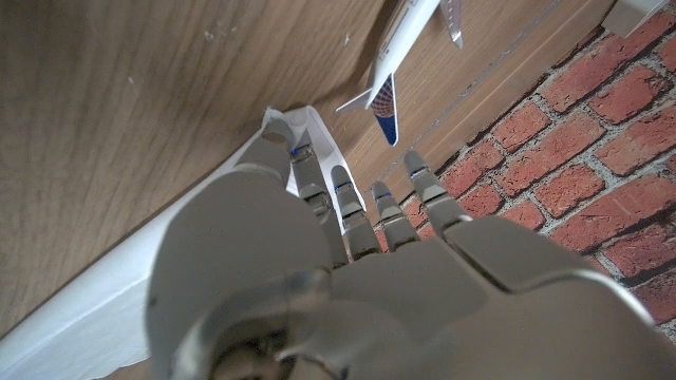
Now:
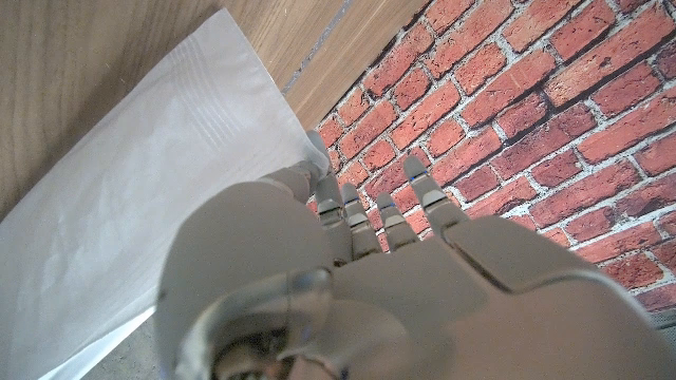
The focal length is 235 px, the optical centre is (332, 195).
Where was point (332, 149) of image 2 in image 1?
hidden
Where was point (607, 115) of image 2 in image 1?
out of view
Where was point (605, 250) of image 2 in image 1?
out of view
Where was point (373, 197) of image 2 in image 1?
hidden
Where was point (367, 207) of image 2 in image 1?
hidden
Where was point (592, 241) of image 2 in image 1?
out of view
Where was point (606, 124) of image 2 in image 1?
out of view
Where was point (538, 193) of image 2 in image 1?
out of view
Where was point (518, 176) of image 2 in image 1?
out of view
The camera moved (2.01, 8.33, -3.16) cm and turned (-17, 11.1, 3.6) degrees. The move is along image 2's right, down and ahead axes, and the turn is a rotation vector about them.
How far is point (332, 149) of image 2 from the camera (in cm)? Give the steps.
Same point in image 1: hidden, so can't triangulate
Depth by eye ~ 69.0 cm
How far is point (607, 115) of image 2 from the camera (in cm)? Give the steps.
Same point in image 1: out of view, so can't triangulate
Depth by eye ~ 46.5 cm
